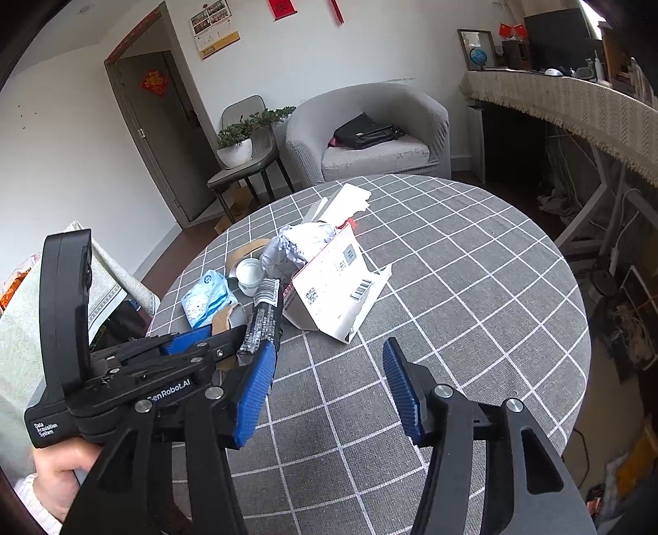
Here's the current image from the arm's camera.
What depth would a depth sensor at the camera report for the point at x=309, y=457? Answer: 12.6 cm
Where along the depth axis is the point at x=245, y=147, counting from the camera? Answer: 129.3 cm
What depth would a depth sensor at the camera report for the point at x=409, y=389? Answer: 8.0 cm
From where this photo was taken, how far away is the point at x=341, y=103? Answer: 120.3 cm
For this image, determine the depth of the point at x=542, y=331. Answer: 13.0 cm
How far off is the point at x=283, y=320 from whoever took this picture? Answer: 21.8 cm
